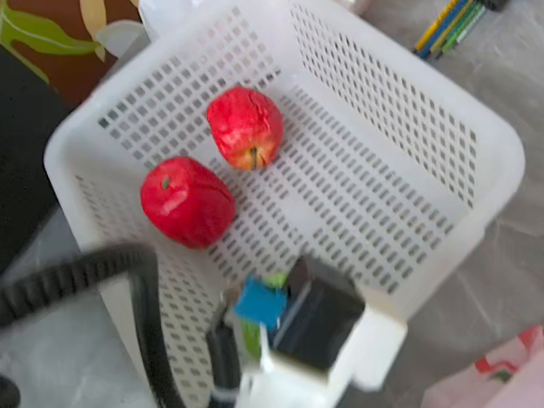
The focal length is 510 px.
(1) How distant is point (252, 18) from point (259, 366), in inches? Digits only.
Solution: 15.3
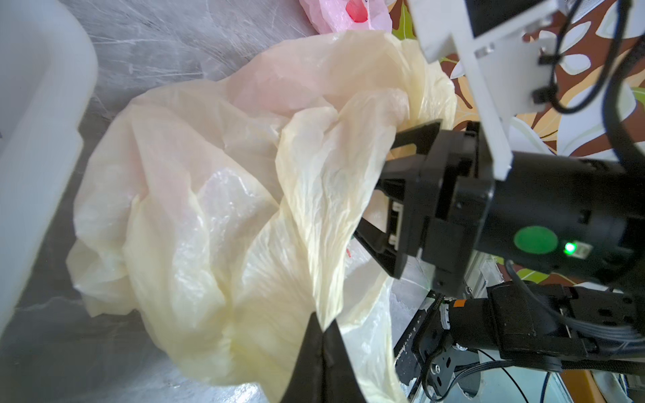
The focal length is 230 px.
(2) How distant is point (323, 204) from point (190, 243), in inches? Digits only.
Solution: 2.4
